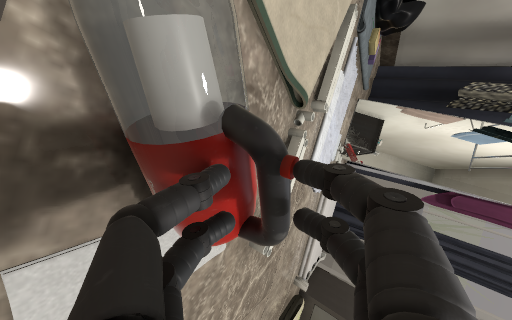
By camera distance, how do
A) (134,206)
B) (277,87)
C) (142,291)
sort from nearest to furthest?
(142,291), (134,206), (277,87)

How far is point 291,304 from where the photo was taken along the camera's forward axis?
1.01m

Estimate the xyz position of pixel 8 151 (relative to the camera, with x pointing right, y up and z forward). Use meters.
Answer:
(-0.162, 0.006, 0.126)

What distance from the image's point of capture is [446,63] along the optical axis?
1.36m

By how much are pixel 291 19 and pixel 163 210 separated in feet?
1.24

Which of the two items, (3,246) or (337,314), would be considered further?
(337,314)

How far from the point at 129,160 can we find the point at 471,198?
1.54 m

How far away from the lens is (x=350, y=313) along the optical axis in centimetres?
111.2

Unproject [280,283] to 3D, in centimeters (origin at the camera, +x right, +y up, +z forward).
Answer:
(9.9, -49.7, 77.7)

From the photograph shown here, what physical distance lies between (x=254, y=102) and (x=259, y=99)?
0.01m

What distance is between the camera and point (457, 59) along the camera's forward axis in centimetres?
130.1

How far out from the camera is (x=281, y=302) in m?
0.88

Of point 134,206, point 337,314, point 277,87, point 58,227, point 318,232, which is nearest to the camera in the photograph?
point 134,206

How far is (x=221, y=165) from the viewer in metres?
0.12

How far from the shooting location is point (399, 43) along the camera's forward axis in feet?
4.32

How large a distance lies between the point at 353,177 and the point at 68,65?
202 millimetres

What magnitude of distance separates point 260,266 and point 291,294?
0.65 m

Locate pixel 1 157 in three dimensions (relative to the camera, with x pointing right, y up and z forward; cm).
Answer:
(-16.4, 0.2, 12.4)

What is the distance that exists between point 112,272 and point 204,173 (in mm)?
65

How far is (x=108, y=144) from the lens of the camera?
0.17 metres

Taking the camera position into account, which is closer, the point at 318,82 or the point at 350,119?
the point at 318,82

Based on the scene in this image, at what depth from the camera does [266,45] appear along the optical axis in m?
0.32
